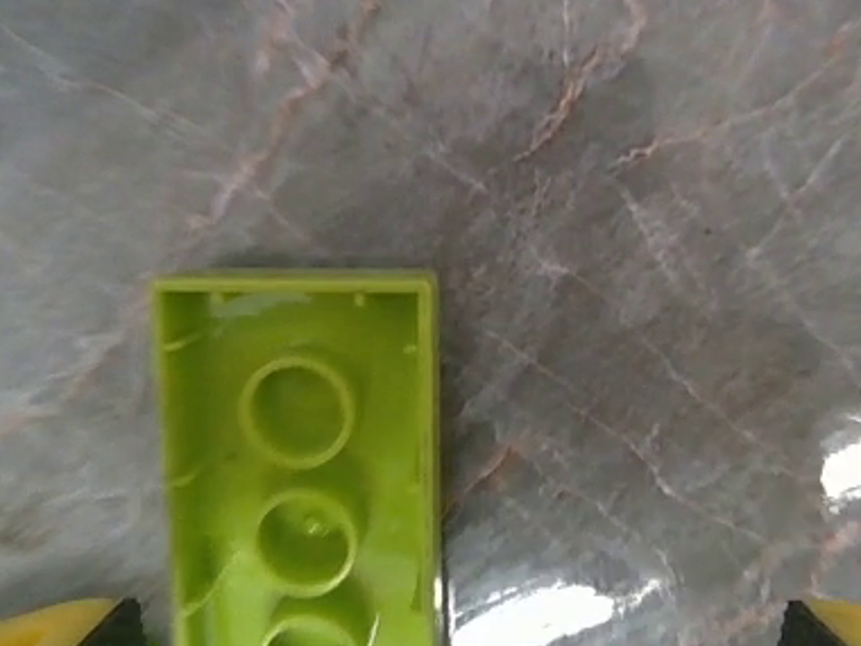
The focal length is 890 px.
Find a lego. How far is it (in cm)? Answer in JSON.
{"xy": [295, 377], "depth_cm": 10.4}
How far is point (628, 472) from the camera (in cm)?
11.4
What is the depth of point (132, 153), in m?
0.110
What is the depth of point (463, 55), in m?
0.105
